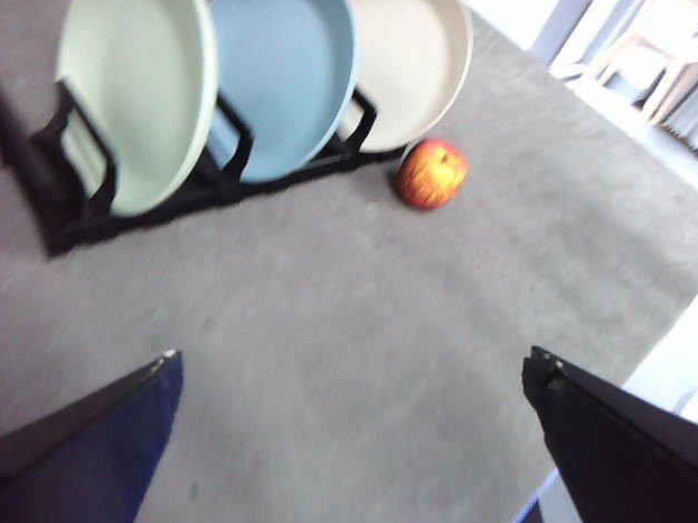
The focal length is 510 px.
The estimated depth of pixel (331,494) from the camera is 348 mm.
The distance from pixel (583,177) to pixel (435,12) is 349 mm.
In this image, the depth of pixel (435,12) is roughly 550 mm.
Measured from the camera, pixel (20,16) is 579 mm away.
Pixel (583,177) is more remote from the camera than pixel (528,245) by 148 mm.
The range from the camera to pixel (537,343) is 500 mm.
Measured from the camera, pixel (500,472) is 399 mm away.
